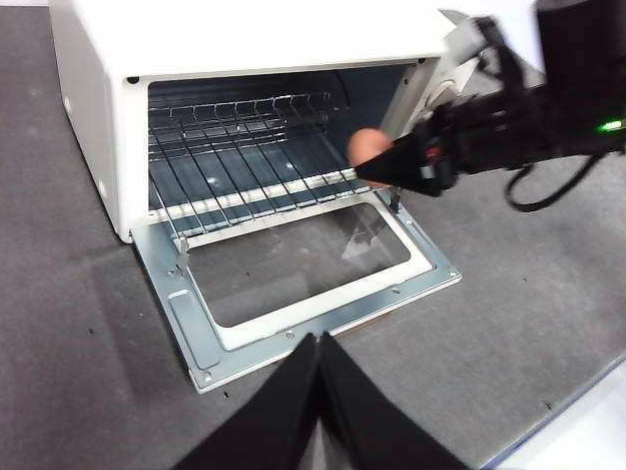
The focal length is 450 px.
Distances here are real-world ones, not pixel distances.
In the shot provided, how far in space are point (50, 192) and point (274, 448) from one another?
0.466 m

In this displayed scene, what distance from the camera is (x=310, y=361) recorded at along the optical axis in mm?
102

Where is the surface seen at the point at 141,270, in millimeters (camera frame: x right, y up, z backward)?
(-161, -33, -430)

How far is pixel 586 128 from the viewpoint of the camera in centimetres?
29.8

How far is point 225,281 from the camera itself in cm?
44.6

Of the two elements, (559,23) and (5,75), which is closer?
(559,23)

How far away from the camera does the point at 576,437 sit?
440mm

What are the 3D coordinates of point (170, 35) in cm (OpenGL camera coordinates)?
(-9.7, 13.7, -31.5)

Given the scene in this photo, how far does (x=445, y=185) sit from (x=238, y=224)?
211 millimetres

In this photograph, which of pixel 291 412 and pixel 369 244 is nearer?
pixel 291 412

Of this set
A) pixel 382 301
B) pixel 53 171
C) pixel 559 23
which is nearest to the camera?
pixel 559 23

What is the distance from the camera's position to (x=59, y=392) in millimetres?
344

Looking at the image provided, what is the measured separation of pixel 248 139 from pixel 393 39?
0.709ft

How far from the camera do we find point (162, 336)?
394 mm

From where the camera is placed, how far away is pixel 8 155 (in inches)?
18.50

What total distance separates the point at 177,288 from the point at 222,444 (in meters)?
0.326

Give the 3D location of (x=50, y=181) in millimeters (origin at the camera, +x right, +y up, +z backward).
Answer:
(-264, 54, -464)

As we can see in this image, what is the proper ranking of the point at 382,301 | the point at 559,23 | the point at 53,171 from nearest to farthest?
the point at 559,23, the point at 382,301, the point at 53,171

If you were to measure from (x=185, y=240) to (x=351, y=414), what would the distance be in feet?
1.103

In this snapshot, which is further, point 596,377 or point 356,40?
point 596,377

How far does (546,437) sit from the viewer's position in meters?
0.432

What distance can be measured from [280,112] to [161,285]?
28.1cm

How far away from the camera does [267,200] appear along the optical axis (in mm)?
478
